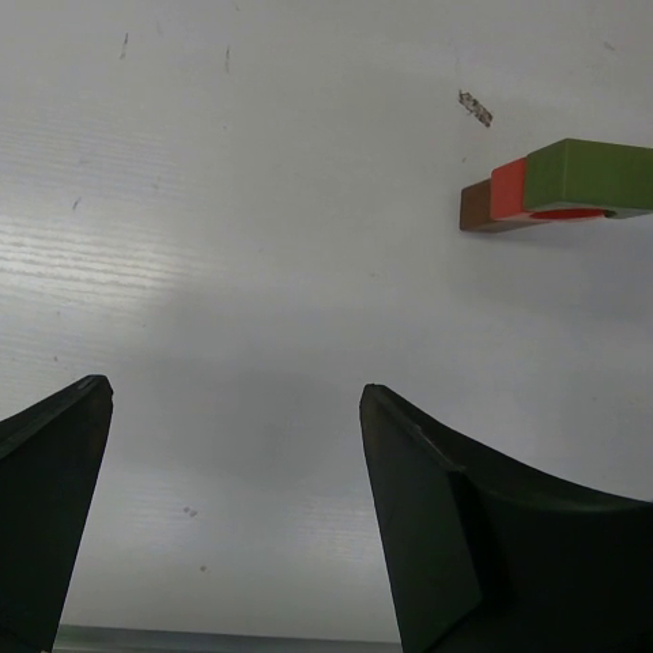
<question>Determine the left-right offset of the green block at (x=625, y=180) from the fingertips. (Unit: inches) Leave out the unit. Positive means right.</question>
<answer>7.3</answer>
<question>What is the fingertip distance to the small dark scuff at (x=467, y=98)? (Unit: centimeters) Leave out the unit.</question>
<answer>32.2</answer>
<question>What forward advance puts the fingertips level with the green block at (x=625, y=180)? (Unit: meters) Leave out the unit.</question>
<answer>0.139</answer>
